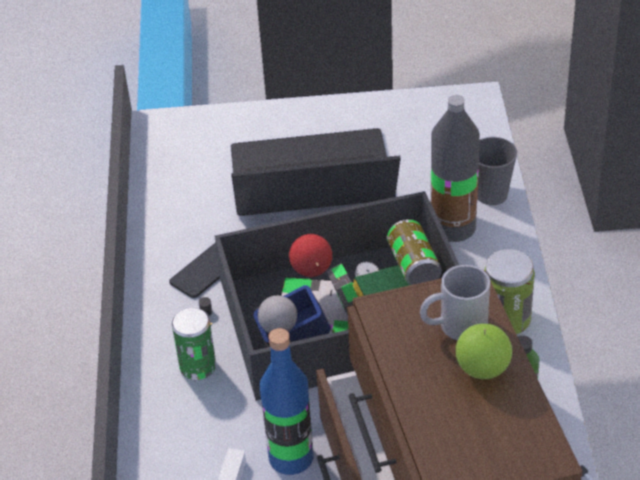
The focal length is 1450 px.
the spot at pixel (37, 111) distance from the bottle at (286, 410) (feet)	7.7
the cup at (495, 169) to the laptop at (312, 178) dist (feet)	1.1
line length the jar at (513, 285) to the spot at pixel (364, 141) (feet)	2.0
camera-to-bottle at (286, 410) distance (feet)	7.4
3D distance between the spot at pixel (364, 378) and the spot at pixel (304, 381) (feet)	0.3
